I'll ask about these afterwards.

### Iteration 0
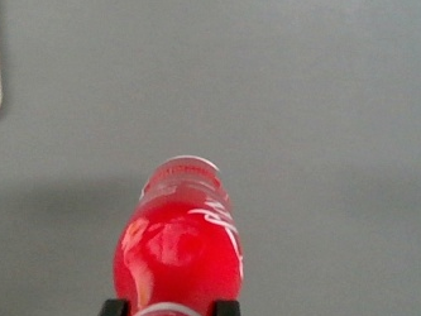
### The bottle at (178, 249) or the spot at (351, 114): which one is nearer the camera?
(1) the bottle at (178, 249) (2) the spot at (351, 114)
(1) the bottle at (178, 249)

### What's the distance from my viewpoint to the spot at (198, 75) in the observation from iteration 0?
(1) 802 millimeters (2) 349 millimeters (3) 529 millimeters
(3) 529 millimeters


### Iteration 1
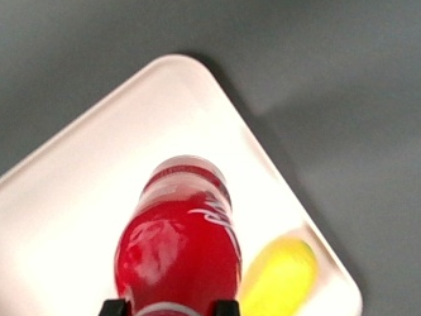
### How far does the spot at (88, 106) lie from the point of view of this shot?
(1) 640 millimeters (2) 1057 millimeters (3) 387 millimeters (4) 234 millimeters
(3) 387 millimeters

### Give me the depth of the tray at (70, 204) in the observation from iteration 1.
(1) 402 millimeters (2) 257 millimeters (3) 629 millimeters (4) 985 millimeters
(1) 402 millimeters

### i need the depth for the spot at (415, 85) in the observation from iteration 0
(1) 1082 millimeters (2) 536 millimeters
(2) 536 millimeters

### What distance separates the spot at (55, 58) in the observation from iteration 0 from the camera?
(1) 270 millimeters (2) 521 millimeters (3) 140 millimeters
(2) 521 millimeters

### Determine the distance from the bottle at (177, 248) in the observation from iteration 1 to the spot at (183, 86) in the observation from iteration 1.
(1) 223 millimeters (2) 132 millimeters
(1) 223 millimeters

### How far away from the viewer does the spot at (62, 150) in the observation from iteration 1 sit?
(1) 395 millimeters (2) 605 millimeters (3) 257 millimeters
(1) 395 millimeters

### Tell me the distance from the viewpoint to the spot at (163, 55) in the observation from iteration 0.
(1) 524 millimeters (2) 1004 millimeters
(1) 524 millimeters

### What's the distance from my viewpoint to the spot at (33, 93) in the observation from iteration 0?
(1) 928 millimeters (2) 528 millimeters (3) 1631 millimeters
(2) 528 millimeters

